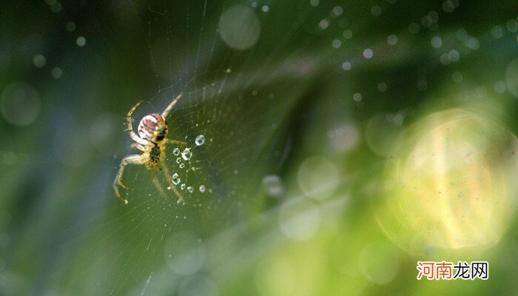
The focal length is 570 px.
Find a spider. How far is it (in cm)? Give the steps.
Position in the image: (149, 148)
Edges: (126, 203), (178, 95)
Size in pixels = sqrt((178 - 126)**2 + (203 - 95)**2) = 120 px
Physical size ~ 1.4 cm
Distance from the camera = focal length * physical size / size in pixels = 570 * 1.4 / 120 = 6.7 cm
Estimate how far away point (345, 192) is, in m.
0.07
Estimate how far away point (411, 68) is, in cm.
7.3
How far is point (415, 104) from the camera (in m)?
0.07
